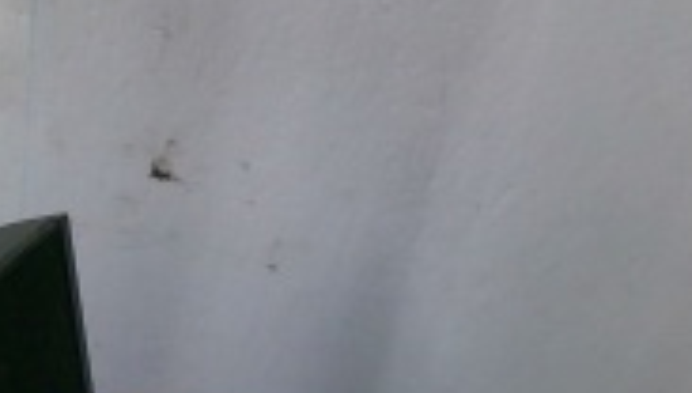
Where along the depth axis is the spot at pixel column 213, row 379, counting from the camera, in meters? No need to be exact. 0.26m.
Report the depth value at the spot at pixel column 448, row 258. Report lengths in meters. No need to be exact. 0.24m.
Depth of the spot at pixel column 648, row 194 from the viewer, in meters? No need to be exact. 0.24m.
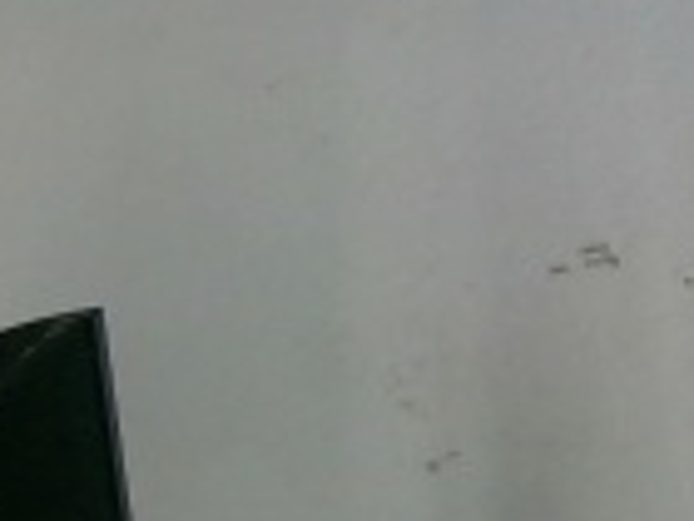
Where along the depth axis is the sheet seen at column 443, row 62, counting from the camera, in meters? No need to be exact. 0.27m.
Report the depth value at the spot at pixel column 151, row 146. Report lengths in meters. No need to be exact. 0.27m.
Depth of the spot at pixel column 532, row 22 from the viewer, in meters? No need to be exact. 0.27m.
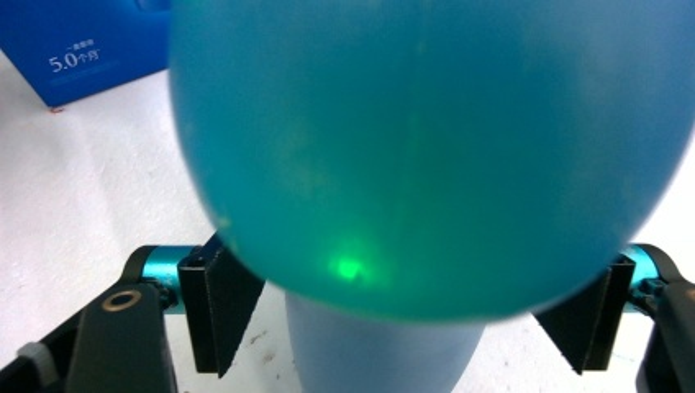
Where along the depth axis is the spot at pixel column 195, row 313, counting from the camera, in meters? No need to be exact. 0.08m.
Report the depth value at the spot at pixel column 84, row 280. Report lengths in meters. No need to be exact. 0.18m.
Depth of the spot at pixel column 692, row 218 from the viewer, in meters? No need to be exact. 0.20m.
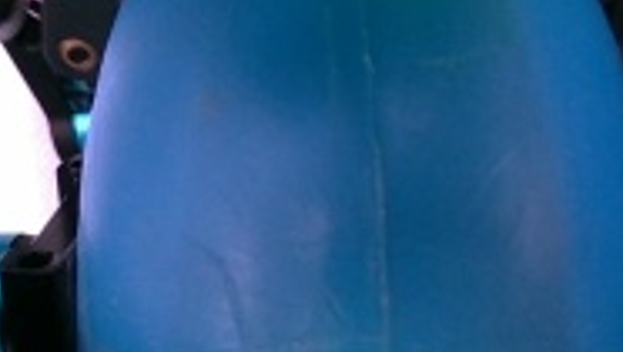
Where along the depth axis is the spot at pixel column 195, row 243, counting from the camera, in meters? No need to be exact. 0.06m.
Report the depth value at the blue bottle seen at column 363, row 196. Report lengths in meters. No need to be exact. 0.06m.
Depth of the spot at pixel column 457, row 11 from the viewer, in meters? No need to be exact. 0.07m.
